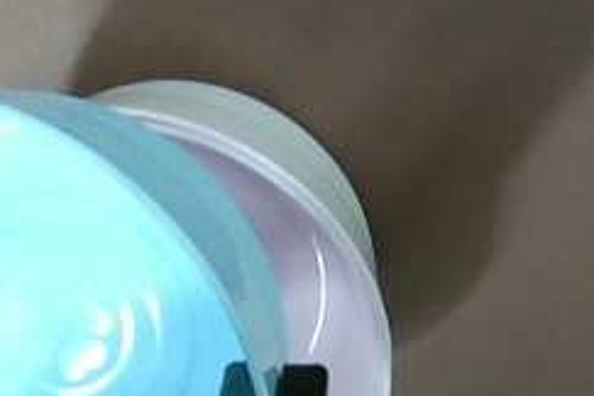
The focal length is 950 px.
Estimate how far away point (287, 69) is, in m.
0.237
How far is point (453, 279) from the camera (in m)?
0.249
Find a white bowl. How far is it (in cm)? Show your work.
Pixel: (223, 116)
Edge pixels: (184, 81), (390, 388)
Span in the image = √((390 − 184)² + (388 − 81)²) = 370 px
True span ≈ 9.0 cm
Distance from the camera = focal length × true span / span in the image = 950 × 9.0 / 370 = 23.1 cm
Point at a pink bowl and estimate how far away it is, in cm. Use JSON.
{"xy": [338, 314], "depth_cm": 22.9}
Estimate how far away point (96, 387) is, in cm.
20.0
